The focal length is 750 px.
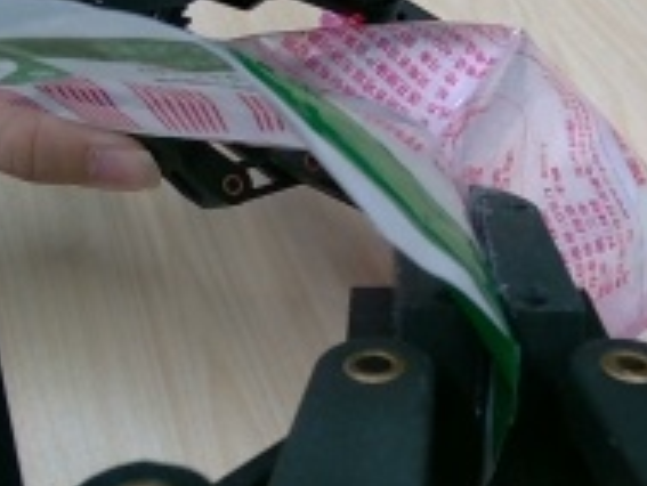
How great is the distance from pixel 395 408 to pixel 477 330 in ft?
0.06

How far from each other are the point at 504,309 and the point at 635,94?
265mm

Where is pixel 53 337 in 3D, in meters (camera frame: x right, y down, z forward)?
(-0.096, 0.033, 0.278)

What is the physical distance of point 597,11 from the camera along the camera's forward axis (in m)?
0.34

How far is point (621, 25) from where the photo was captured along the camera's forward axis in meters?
0.33

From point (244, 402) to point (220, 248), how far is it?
6.4 cm

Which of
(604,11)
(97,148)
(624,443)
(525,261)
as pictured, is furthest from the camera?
(604,11)

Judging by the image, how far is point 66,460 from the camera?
25.3cm

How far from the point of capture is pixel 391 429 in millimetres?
64

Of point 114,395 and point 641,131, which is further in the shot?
point 641,131

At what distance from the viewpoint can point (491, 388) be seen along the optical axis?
8.1cm

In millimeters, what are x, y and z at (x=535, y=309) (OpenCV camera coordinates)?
(23, 7, 77)

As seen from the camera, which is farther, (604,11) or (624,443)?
(604,11)

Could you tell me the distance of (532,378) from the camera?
7.8 centimetres

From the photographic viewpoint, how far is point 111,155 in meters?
0.18

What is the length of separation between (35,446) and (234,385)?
0.07 metres

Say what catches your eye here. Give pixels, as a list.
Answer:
- bag (563, 159)

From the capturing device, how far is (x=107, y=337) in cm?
27.6
